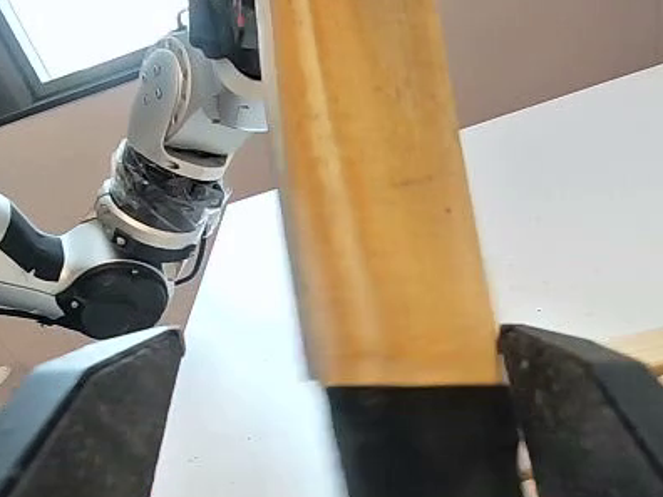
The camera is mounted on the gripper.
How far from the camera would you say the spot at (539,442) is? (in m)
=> 0.08 m
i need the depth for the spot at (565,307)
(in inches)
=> 15 in
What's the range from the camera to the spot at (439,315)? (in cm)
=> 10 cm
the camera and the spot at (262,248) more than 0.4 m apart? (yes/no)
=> Yes
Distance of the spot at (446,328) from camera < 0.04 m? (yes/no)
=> No
